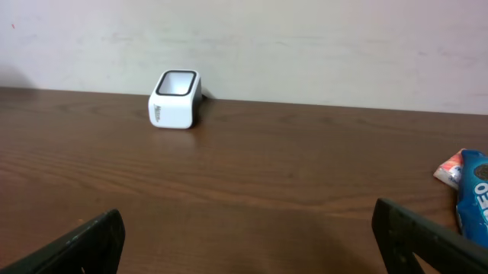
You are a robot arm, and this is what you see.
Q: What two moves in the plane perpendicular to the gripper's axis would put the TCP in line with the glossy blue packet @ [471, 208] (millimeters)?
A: 269 millimeters to the right, 126 millimeters down.
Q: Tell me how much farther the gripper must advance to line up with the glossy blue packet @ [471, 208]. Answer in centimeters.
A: Approximately 15.7 centimeters.
